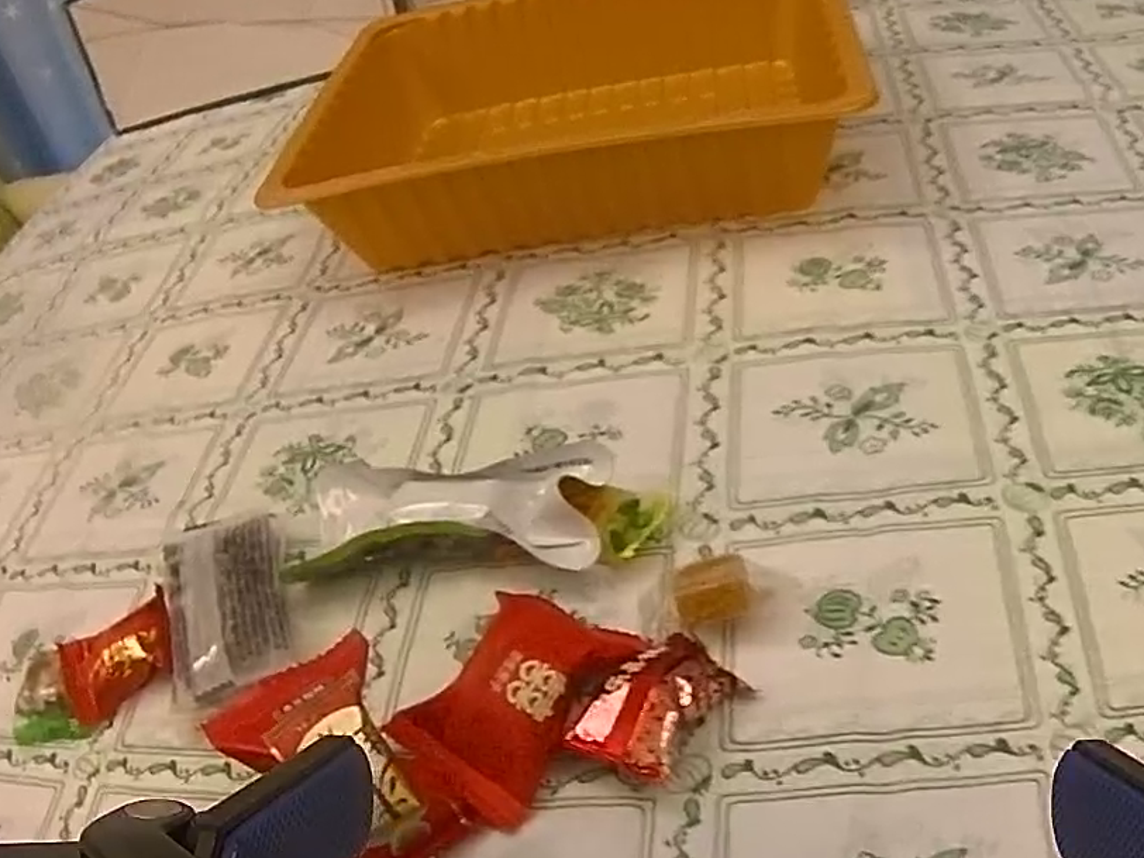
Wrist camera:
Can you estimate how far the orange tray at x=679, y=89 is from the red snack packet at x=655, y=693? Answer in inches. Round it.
Approx. 16 inches
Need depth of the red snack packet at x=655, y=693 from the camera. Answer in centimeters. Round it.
Approx. 27 centimeters
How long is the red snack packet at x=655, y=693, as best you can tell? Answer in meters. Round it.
Approx. 0.04 meters
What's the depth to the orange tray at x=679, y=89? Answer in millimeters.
Approx. 562 millimeters
